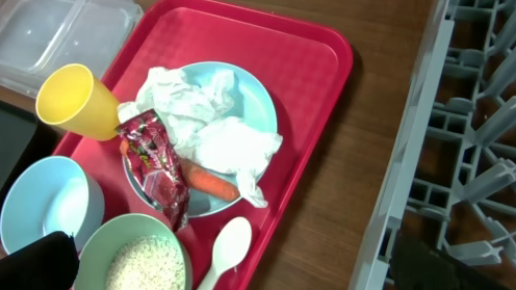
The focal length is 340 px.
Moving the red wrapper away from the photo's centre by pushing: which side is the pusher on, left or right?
right
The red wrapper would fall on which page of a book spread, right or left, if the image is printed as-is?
left
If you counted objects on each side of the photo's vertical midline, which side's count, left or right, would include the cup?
left
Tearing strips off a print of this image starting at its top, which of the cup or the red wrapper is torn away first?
the cup
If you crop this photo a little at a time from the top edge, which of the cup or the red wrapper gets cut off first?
the cup
